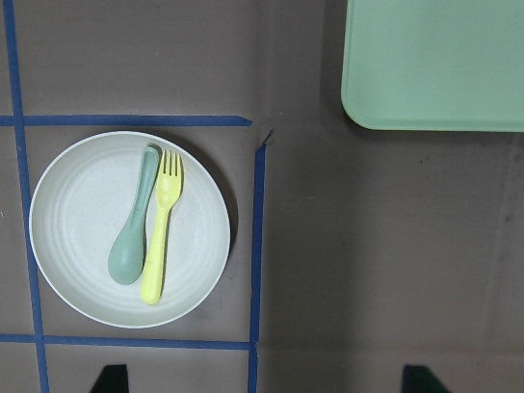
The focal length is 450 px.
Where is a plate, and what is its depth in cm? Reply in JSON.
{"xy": [84, 195], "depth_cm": 46.9}
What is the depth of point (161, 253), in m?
0.466
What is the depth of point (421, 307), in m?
0.479
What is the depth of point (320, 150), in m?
0.444
